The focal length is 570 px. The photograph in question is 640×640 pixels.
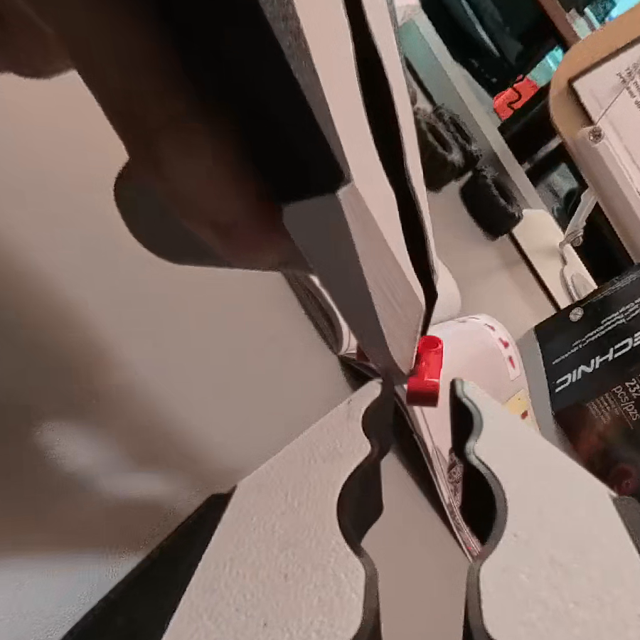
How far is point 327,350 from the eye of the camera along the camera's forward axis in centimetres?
26.1

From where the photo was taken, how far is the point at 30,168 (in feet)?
0.723

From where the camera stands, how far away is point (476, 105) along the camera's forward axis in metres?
0.705

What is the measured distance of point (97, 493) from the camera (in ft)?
0.529

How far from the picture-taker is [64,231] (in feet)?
0.697

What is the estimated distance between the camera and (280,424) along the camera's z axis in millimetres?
217
